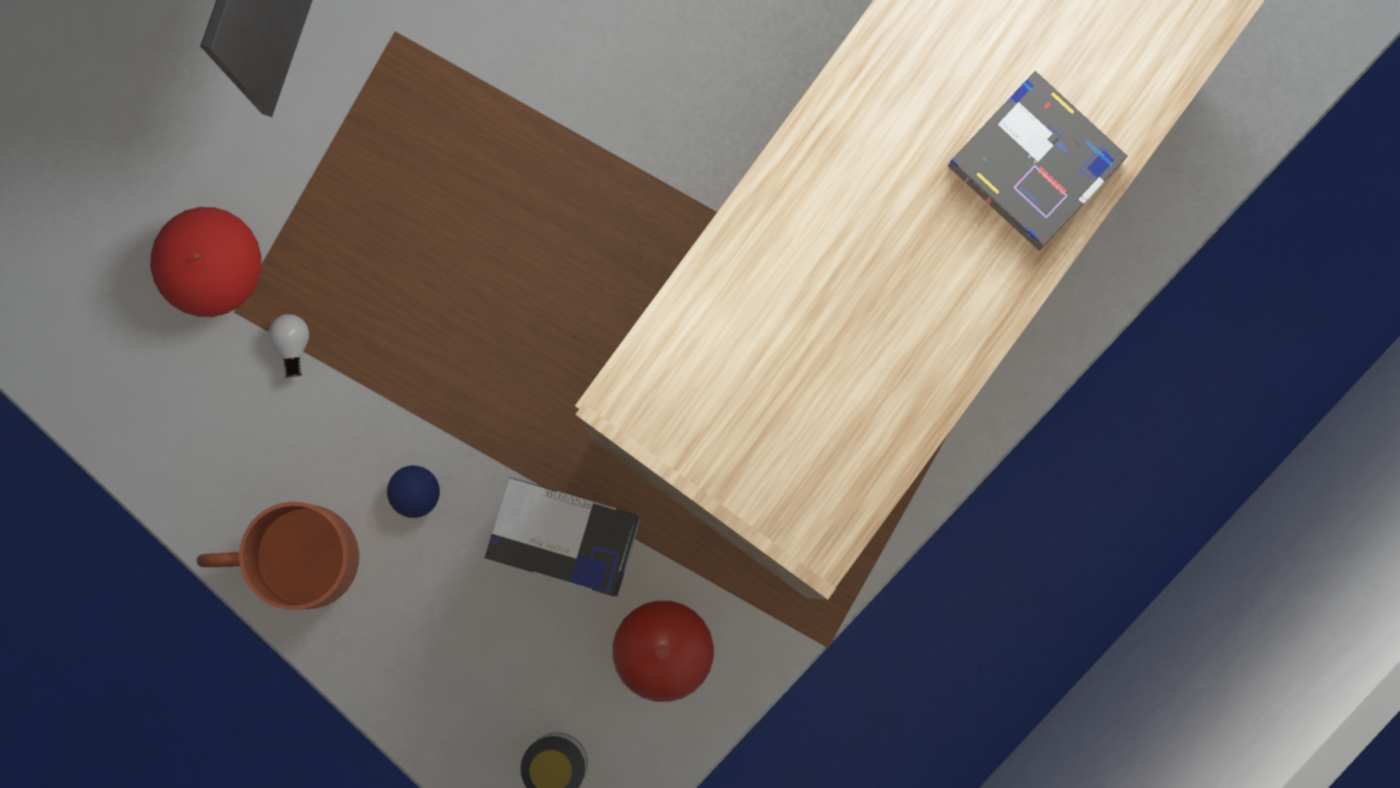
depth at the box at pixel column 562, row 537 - 9 feet
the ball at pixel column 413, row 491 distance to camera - 9 feet
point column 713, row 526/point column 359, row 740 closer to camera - point column 713, row 526
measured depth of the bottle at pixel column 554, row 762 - 9 feet
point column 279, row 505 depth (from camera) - 9 feet
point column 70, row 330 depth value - 9 feet
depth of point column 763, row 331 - 8 feet
